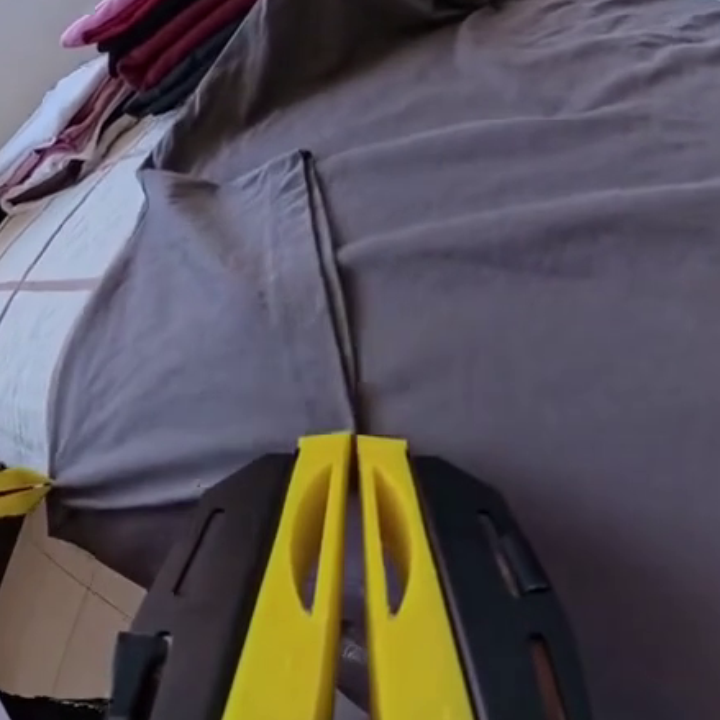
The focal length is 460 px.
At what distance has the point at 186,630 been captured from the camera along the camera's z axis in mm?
63

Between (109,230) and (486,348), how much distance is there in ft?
1.25

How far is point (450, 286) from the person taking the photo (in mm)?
202

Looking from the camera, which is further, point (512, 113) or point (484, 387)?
point (512, 113)

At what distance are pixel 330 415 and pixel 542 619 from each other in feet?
0.44

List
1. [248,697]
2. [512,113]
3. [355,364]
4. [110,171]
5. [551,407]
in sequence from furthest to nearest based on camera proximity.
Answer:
[110,171] > [512,113] > [355,364] > [551,407] > [248,697]

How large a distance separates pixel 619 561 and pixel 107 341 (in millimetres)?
309

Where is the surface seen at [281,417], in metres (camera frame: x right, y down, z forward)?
(-0.034, 0.024, 0.199)

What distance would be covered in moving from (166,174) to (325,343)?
0.23m

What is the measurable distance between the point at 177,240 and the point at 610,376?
10.50 inches

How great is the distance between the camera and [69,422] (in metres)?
0.28

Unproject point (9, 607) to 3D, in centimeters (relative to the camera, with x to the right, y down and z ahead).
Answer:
(-113.7, 69.4, 105.1)

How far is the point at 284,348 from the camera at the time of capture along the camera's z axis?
21.5 centimetres

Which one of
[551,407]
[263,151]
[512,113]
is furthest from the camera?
[263,151]

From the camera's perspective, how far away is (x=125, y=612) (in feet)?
2.94

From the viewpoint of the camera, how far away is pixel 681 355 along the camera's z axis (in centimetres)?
14.9

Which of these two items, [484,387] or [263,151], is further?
[263,151]

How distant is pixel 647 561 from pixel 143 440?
0.805ft

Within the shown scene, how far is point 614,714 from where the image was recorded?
0.377 feet

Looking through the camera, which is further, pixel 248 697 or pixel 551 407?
pixel 551 407

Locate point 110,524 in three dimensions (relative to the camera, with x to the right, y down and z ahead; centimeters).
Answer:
(-16.5, 9.8, 26.1)

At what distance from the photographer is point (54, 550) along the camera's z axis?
3.589ft

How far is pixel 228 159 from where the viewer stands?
0.36 metres
